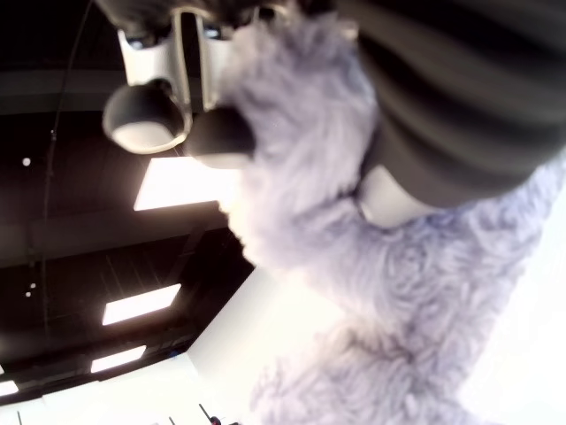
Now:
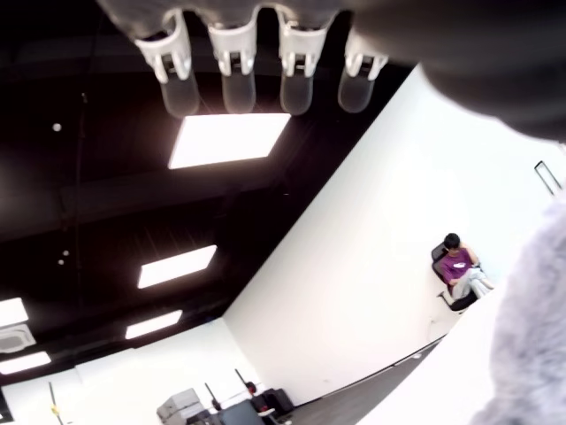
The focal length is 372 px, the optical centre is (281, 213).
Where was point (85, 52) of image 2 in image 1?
[54, 86]
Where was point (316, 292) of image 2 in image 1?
[280, 332]
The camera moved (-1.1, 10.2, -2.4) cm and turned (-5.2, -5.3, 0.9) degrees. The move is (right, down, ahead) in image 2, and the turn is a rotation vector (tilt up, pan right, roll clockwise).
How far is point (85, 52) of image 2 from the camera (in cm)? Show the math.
Match in image 1: (54, 86)
Lens distortion: too large to triangulate
Depth by eye ~ 229.8 cm
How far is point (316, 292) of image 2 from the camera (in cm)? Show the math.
Match in image 1: (280, 332)
Lens distortion: small
Corrected for the turn = (280, 332) rotated by (5.2, 5.3, -0.9) degrees = (316, 296)
Shift in y = 296 - 292 = 4 px, too small to triangulate
Depth by eye ~ 524.5 cm
